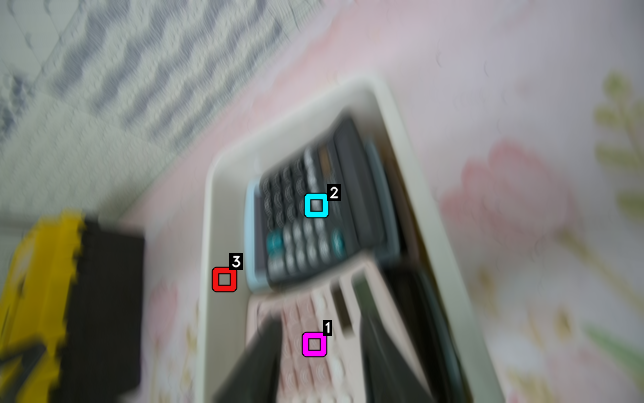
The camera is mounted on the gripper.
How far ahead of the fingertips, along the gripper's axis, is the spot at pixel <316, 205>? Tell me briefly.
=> The spot at pixel <316, 205>: 12.6 cm.
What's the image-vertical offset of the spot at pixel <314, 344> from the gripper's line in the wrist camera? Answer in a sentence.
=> Shift 9.6 cm down to line up.
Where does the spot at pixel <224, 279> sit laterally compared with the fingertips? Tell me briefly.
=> Approximately 9.8 cm left.
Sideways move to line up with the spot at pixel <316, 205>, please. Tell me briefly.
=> 0.4 cm left.
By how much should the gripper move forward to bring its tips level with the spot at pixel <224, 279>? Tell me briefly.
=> 10.7 cm.
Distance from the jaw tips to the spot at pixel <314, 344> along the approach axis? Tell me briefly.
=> Looks like 5.2 cm.
